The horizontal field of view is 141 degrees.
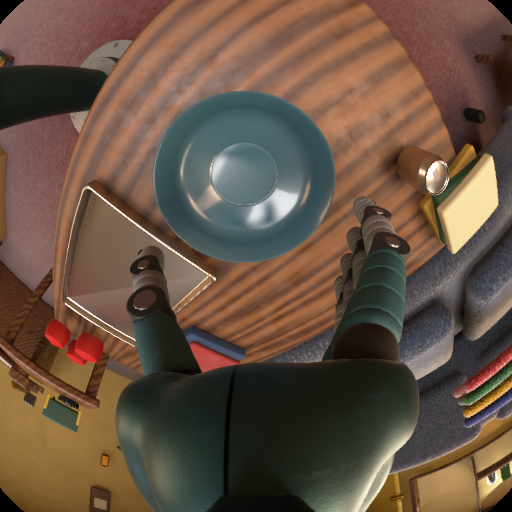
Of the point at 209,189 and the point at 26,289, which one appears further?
the point at 26,289

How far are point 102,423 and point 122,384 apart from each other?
0.80m

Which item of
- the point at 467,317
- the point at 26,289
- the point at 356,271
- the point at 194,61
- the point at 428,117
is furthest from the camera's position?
the point at 26,289

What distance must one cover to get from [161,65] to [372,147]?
0.38m

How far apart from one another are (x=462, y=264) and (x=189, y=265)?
0.76m

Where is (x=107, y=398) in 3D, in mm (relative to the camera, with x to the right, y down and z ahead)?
(-2277, 2185, 2080)

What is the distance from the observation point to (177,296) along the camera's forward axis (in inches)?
19.56

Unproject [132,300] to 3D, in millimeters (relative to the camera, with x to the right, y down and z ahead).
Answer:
(-64, 23, 93)

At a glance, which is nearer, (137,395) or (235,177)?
(137,395)

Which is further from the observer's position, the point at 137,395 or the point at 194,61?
the point at 194,61

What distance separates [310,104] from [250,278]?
37.2cm

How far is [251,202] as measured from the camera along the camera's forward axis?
35.5 cm

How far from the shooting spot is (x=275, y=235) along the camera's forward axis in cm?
35.8

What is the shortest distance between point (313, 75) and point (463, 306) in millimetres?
970

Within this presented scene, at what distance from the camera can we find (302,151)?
28.4 centimetres

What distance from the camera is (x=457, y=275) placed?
0.42m

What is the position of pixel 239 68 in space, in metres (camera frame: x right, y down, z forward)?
(-0.025, -0.281, 0.222)

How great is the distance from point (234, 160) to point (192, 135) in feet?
0.26

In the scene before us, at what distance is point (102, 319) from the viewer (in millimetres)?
582

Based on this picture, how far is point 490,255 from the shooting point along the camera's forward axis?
0.33 metres

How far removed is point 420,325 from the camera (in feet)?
1.45

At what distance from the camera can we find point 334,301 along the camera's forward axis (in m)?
0.53

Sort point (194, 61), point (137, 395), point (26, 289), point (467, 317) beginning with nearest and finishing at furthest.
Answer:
point (137, 395)
point (194, 61)
point (467, 317)
point (26, 289)
